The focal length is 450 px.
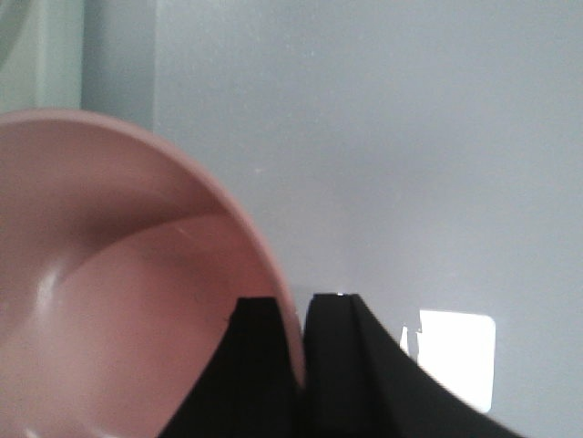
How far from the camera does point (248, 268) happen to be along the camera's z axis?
0.154 meters

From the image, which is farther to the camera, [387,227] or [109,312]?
[387,227]

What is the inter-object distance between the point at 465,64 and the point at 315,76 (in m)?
0.073

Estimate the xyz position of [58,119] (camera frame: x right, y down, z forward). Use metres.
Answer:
(-0.063, -0.024, 0.123)

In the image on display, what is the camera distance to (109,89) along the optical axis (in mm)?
250

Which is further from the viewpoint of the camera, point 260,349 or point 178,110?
point 178,110

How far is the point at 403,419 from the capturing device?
67mm

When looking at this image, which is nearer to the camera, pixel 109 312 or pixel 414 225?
pixel 109 312

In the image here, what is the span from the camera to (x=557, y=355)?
0.706 feet

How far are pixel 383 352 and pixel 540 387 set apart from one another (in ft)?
0.584

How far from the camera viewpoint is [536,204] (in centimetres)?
21.6

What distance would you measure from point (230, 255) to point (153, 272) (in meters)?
0.028

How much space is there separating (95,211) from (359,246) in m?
0.130

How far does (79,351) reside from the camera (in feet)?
0.507

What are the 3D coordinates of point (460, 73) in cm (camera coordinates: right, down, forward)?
(8.4, -6.6, 22.1)

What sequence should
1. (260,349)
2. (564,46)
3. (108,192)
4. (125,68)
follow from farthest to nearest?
(125,68)
(564,46)
(108,192)
(260,349)

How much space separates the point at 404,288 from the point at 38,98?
0.627 ft

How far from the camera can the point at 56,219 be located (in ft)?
0.479

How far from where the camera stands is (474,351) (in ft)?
0.729

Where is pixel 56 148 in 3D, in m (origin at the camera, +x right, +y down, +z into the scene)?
(-0.066, -0.017, 0.128)

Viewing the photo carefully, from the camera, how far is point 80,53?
0.727 feet

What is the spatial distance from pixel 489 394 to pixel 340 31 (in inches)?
7.67

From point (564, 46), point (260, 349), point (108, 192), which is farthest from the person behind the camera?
point (564, 46)
